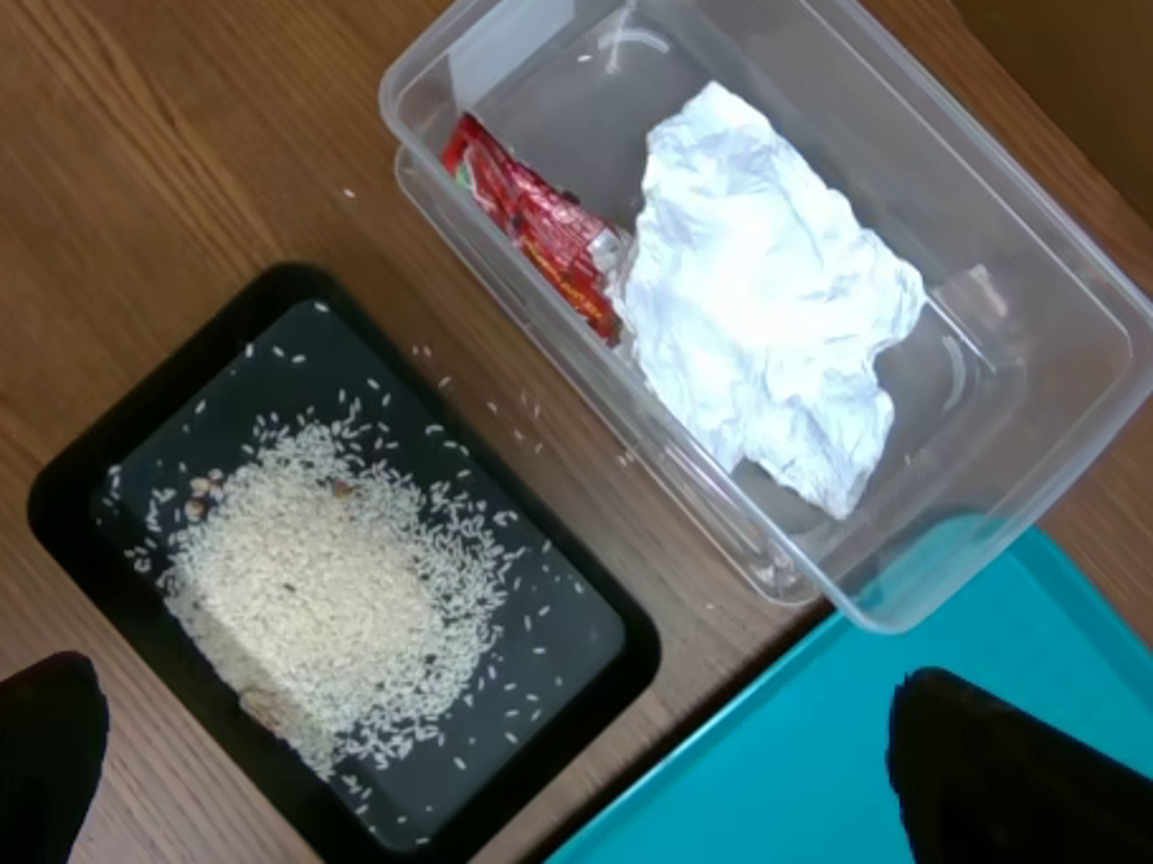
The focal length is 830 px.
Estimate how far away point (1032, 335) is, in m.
0.405
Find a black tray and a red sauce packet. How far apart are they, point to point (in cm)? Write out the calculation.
Black tray: pixel (416, 812), depth ≈ 41.4 cm
Red sauce packet: pixel (558, 234), depth ≈ 42.7 cm
Difference in the image plane ≈ 30.3 cm
Depth difference = 42.7 − 41.4 = 1.3 cm
Distance = √(difference in the image plane² + depth difference²) = √(30.3² + 1.3²) = 30.3 cm
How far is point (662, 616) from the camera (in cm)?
42.7
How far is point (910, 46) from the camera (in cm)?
46.6
